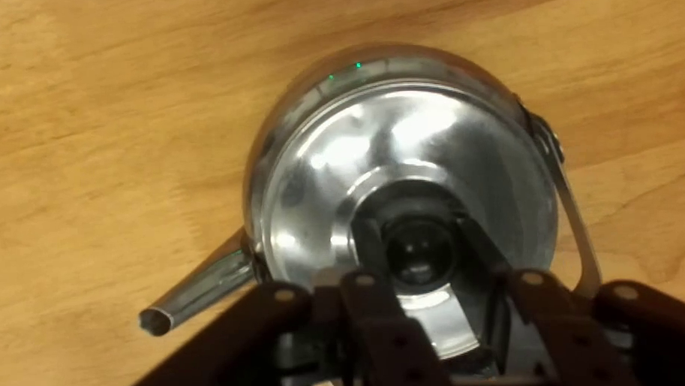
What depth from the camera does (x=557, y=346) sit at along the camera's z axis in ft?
0.324

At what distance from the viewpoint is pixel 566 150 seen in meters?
0.259

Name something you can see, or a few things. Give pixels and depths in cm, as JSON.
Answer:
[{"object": "lid", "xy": [319, 188], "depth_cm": 17.1}, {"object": "knob", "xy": [419, 265], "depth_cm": 15.9}]

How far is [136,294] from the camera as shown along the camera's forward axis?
0.894 feet

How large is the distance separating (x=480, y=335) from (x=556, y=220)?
2.13 inches

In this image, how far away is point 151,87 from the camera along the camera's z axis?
241mm

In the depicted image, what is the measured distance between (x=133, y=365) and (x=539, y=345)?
0.240m

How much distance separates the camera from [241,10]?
0.765 ft

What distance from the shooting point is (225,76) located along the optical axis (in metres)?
0.241

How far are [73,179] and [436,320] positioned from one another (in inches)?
7.02

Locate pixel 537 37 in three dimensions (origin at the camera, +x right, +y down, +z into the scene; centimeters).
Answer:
(8.5, -6.8, 24.3)

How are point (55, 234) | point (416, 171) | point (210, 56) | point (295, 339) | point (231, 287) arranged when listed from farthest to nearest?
point (55, 234) → point (210, 56) → point (231, 287) → point (416, 171) → point (295, 339)

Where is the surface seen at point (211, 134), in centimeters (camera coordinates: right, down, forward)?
(-6.0, -2.7, 24.9)

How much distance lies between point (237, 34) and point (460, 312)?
0.483ft

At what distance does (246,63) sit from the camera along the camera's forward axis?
240 millimetres

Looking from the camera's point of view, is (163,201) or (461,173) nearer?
(461,173)

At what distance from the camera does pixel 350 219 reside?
171mm

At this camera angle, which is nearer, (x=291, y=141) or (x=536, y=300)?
(x=536, y=300)
